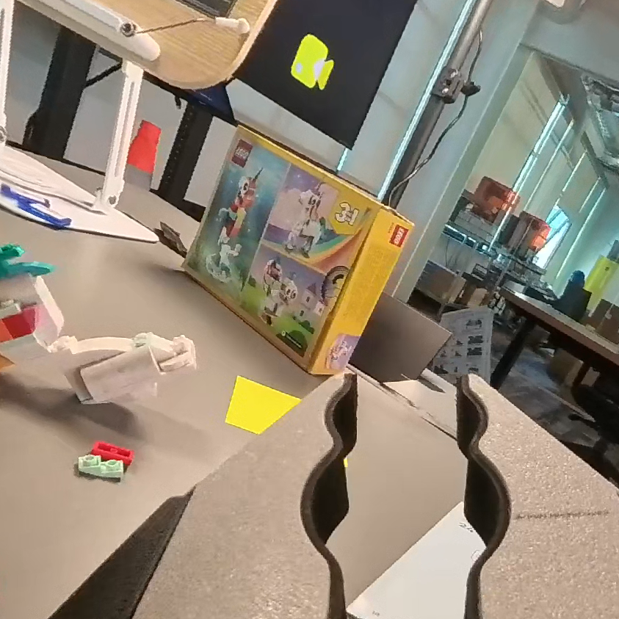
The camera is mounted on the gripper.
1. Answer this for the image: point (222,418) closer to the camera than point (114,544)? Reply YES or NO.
NO
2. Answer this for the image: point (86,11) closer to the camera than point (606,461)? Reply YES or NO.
YES
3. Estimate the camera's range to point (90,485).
24.3 cm
